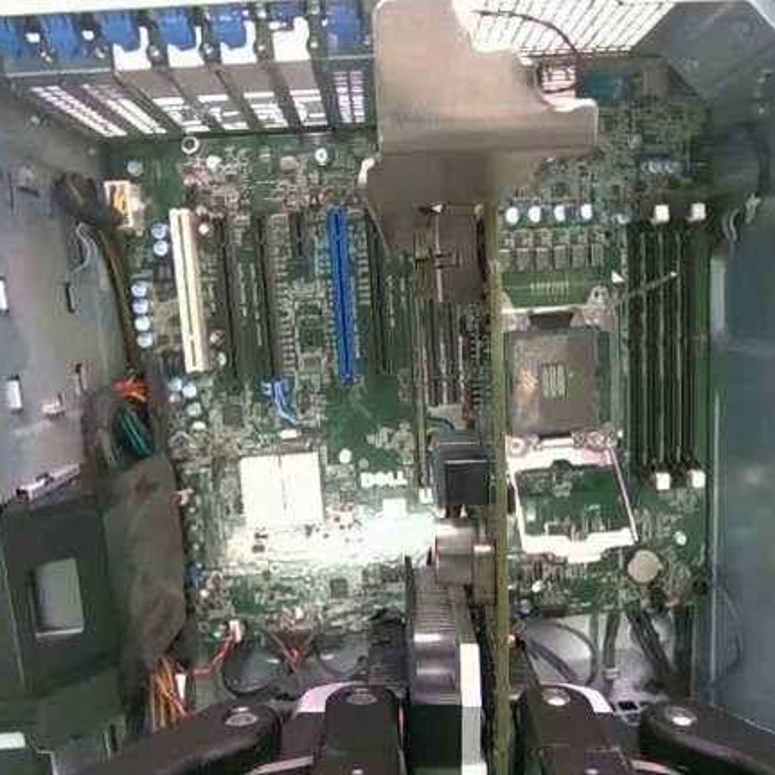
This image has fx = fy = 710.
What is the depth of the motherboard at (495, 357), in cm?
40.0
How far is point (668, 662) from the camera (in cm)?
44.5
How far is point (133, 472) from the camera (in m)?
0.330
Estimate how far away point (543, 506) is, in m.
0.414
